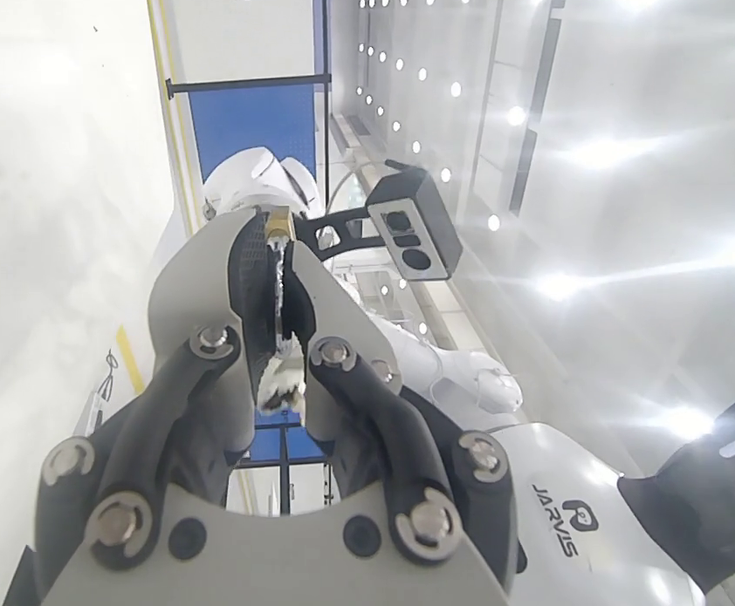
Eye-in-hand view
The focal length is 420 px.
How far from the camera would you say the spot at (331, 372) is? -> 3.7 in
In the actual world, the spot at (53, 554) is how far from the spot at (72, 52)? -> 17.0 in
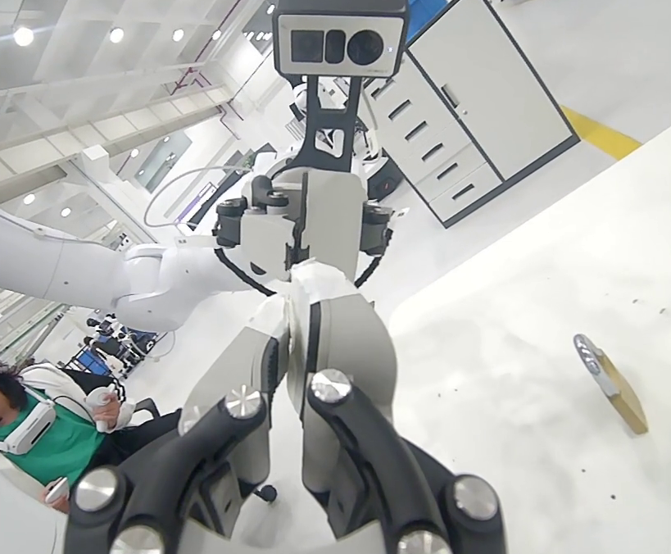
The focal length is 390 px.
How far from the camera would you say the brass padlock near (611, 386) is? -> 9.8 in
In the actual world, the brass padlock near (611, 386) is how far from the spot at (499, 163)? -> 99.5 in
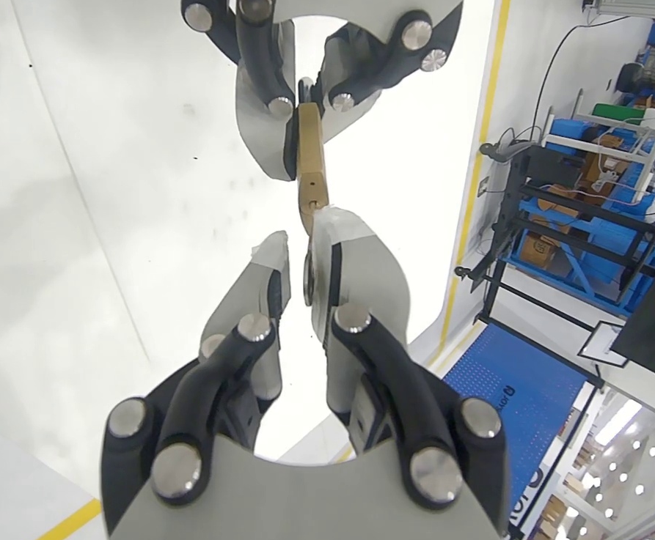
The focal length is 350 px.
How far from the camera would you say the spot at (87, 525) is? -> 52.4 in
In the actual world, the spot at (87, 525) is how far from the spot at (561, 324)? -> 136.4 in
